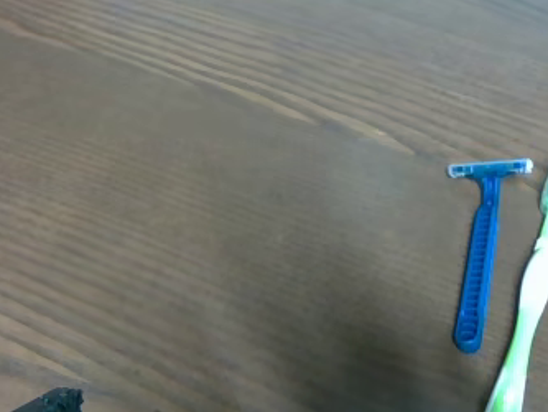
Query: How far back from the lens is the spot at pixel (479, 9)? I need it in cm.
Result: 41.4
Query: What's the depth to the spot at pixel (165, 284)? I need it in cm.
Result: 24.2
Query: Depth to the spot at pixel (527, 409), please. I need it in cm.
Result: 21.0
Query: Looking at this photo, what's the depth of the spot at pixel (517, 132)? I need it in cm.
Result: 32.2
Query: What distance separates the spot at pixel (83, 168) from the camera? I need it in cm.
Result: 28.3
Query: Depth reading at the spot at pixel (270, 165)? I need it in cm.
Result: 29.2
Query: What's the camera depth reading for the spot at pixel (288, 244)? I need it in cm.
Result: 25.8
